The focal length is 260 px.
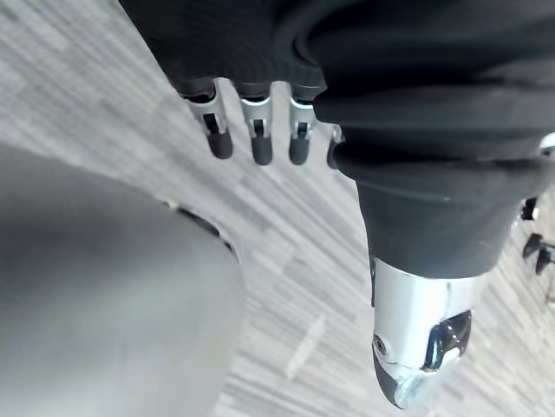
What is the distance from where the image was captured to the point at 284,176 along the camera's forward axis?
0.711m

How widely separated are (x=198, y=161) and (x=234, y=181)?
0.096m

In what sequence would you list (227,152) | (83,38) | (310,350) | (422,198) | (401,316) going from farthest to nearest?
(310,350)
(83,38)
(227,152)
(401,316)
(422,198)

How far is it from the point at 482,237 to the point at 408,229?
20 millimetres

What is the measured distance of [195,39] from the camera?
0.078 m

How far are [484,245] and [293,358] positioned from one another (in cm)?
87.4

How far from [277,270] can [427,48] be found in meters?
0.722

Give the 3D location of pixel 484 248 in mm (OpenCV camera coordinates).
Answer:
(58, 9, 76)

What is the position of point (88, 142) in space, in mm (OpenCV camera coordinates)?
(-403, -153, 539)

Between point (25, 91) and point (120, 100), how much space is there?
0.537 ft

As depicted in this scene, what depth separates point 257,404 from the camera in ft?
2.608

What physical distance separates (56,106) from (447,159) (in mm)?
698

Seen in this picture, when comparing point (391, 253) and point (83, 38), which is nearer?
point (391, 253)

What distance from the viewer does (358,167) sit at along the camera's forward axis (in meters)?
0.074

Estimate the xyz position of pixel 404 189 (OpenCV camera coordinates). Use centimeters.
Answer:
(3.1, -0.7, 6.7)

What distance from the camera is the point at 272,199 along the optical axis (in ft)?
2.314

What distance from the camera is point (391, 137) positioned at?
6.6cm

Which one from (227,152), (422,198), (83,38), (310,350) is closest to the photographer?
(422,198)

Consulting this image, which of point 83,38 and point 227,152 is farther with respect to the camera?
point 83,38

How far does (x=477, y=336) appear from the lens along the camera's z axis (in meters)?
1.115

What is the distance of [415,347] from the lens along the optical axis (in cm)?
9.6

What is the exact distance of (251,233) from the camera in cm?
69.4

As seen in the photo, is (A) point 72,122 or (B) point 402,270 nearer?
(B) point 402,270
